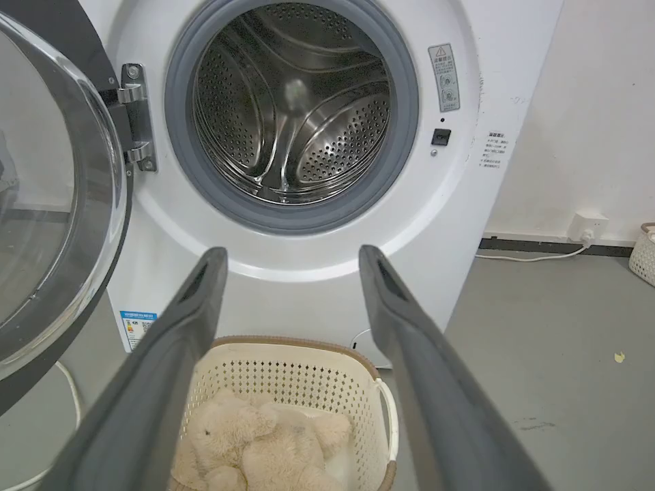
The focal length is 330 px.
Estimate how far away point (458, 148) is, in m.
0.453
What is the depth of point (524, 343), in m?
0.779
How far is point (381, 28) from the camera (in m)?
0.386
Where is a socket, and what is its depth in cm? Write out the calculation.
Position in the image: (591, 220)
Edge pixels: (570, 226), (606, 226)
Size in the image = 606 − 570 = 36 px
Real size ≈ 10.9 cm
Depth = focal length × real size / size in the image = 330 × 10.9 / 36 = 99.9 cm
